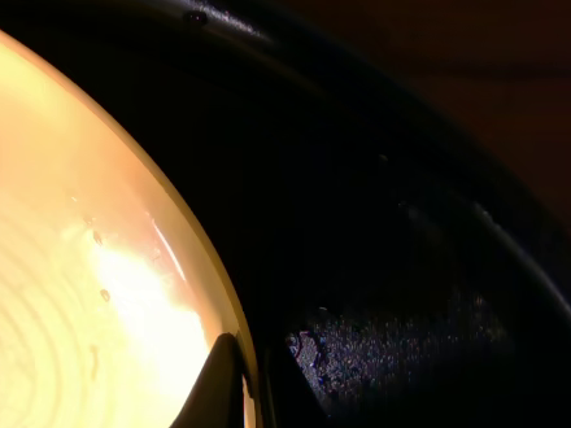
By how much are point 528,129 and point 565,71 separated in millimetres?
12

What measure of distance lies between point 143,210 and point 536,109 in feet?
0.275

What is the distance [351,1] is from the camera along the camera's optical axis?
0.269 ft

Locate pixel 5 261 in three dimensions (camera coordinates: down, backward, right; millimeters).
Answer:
(12, -95, -68)

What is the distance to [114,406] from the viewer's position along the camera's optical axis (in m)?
0.107

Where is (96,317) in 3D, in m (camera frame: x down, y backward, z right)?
(0.025, -0.099, -0.047)

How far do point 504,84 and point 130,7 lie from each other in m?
0.075

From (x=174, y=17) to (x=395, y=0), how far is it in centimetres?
4.2

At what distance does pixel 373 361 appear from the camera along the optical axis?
10.2 centimetres

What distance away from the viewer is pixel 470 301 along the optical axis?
0.097 metres

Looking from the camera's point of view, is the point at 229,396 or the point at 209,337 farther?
the point at 209,337

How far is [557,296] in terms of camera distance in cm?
9.6

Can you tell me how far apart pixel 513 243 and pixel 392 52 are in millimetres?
46

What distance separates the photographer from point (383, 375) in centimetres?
10.3

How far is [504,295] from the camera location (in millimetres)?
96

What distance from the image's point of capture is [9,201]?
0.090 meters

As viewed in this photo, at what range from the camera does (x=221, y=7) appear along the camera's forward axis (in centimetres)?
7.7

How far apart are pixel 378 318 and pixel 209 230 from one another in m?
0.044

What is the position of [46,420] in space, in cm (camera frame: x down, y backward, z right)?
(5.8, -11.0, -6.6)

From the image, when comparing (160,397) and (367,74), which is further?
(160,397)
